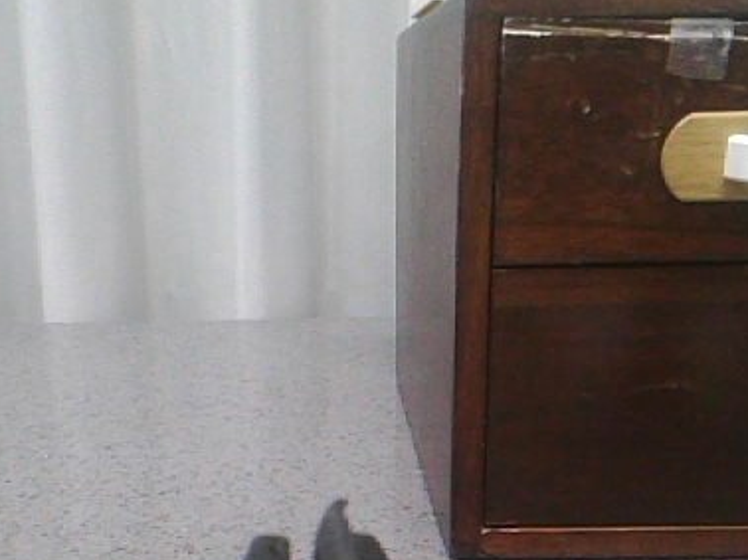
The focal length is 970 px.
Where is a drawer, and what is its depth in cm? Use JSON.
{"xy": [665, 396], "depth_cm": 35.7}
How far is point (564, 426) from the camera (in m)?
0.361
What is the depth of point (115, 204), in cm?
76.9
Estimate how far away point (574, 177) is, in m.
0.335
